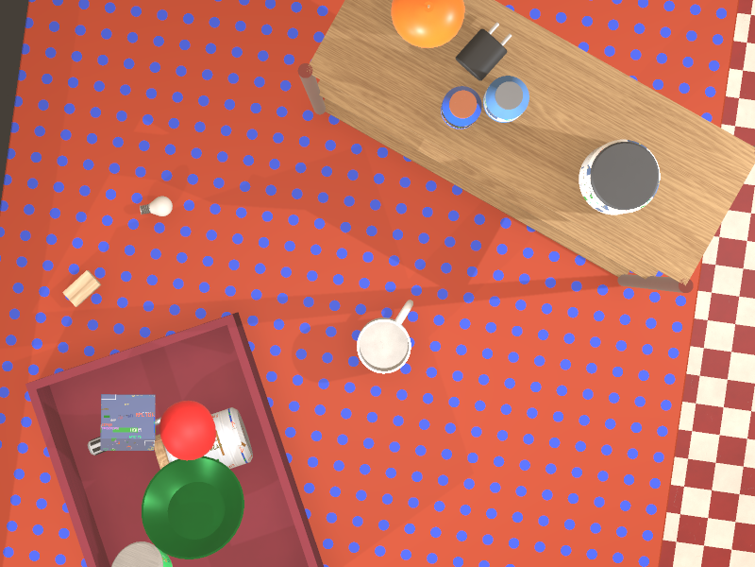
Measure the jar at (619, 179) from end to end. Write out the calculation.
Actual size ≈ 8.0 cm
Endpoints: (619, 140), (619, 214)
Size in the image = 214 - 140 = 74 px
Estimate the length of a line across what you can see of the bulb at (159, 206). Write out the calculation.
Actual size ≈ 4.7 cm
Endpoints: (140, 206), (172, 206)
Size in the image = 172 - 140 = 32 px
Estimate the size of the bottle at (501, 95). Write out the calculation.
Actual size ≈ 4.7 cm
Endpoints: (490, 84), (520, 114)
Size in the image = sqrt((520 - 490)^2 + (114 - 84)^2) = 42 px
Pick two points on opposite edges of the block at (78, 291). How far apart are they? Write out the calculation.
Actual size ≈ 4.8 cm
Endpoints: (69, 300), (94, 277)
Size in the image = sqrt((94 - 69)^2 + (300 - 277)^2) = 34 px
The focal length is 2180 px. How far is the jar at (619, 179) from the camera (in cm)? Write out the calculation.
Distance from the camera = focal length * actual size / size in the image = 2180 * 8.0 / 74 = 235.7 cm
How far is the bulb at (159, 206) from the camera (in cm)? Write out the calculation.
Distance from the camera = focal length * actual size / size in the image = 2180 * 4.7 / 32 = 320.2 cm
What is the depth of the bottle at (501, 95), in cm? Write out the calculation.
Distance from the camera = focal length * actual size / size in the image = 2180 * 4.7 / 42 = 244.0 cm
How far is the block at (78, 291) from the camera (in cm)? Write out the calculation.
Distance from the camera = focal length * actual size / size in the image = 2180 * 4.8 / 34 = 307.8 cm
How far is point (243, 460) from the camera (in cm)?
304.3
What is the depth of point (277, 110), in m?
3.103
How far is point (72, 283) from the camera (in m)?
3.089
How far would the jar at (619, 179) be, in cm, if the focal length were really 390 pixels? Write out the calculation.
Distance from the camera = focal length * actual size / size in the image = 390 * 8.0 / 74 = 42.2 cm
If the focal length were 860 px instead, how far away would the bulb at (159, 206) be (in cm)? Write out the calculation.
Distance from the camera = focal length * actual size / size in the image = 860 * 4.7 / 32 = 126.3 cm
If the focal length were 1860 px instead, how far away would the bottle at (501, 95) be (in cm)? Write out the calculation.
Distance from the camera = focal length * actual size / size in the image = 1860 * 4.7 / 42 = 208.1 cm
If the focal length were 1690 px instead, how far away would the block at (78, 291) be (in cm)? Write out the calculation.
Distance from the camera = focal length * actual size / size in the image = 1690 * 4.8 / 34 = 238.6 cm
